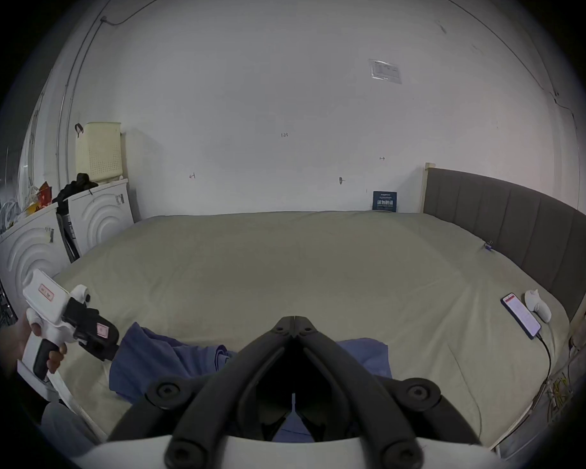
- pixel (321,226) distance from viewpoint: 31 inches
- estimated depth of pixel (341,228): 30 inches
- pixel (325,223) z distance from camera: 32 inches
